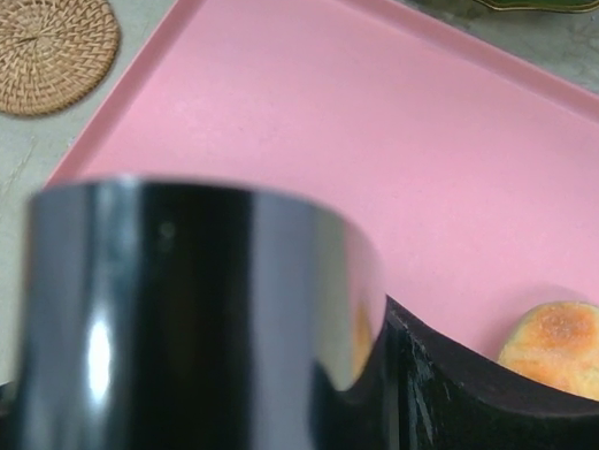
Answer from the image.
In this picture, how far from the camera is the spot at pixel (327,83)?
Approximately 28.6 centimetres.

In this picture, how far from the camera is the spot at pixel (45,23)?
Approximately 30.0 centimetres.

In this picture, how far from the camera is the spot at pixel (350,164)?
Approximately 27.3 centimetres.

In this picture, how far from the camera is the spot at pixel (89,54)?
Approximately 29.4 centimetres.

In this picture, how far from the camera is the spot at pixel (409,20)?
Approximately 28.9 centimetres.

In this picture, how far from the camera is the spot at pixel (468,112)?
Approximately 27.8 centimetres.

